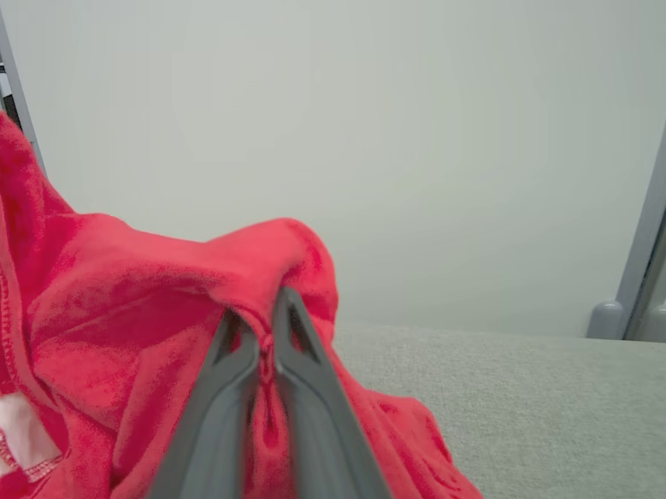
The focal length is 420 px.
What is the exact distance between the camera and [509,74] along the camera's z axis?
0.590 m

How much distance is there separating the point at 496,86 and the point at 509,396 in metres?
0.438

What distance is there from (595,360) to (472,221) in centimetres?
33.5

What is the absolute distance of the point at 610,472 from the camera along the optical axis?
253 millimetres

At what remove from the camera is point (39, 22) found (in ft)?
2.110

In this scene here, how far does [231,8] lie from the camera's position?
601 millimetres

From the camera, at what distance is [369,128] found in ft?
2.101

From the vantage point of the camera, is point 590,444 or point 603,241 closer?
point 590,444

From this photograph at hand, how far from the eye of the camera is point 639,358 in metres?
0.365

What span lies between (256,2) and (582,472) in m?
0.641

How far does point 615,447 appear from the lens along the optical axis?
0.888 ft

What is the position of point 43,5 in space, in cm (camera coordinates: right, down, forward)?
(-47.1, -40.3, 63.1)

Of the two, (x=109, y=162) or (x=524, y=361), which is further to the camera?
(x=109, y=162)

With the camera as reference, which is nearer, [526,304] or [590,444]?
[590,444]

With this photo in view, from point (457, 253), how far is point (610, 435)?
0.429m

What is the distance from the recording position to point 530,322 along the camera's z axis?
0.720 meters

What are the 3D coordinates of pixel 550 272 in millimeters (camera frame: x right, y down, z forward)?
(330, 37, 685)

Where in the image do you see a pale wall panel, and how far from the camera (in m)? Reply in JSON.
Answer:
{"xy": [327, 113], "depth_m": 0.640}
